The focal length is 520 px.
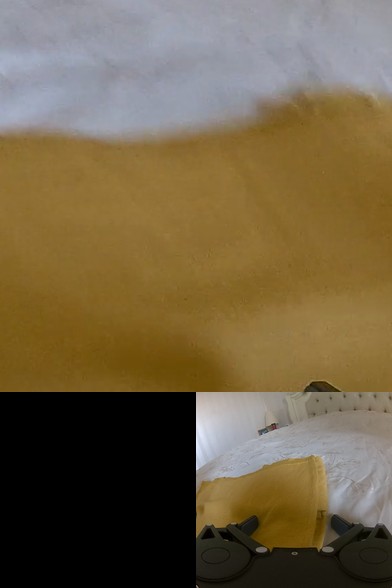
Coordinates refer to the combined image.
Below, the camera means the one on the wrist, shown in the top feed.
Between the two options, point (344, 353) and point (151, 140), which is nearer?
point (344, 353)

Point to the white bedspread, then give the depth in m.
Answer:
(72,10), 0.426 m

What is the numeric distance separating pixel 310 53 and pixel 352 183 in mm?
177

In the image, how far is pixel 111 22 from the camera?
414 mm

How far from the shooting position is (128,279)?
0.690 ft

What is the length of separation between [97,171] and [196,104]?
94 millimetres

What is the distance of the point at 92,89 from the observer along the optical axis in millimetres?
327

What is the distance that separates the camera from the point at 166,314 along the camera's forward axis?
0.200 meters

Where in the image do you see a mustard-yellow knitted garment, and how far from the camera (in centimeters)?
(129, 255), 22.1 centimeters

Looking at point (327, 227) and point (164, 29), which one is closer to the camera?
point (327, 227)

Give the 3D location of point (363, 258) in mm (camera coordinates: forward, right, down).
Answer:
(239, 79, 27)

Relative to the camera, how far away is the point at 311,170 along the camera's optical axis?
28.8 centimetres

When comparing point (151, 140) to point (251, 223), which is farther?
point (151, 140)

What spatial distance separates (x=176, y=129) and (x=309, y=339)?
15.1cm

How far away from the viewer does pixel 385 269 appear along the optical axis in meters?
0.236

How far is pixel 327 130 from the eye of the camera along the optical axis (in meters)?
0.323

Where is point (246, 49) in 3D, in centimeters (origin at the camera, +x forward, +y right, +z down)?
(40.3, 4.1, -11.5)

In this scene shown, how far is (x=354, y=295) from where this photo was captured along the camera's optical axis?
0.220 meters

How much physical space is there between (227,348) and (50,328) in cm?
6.7
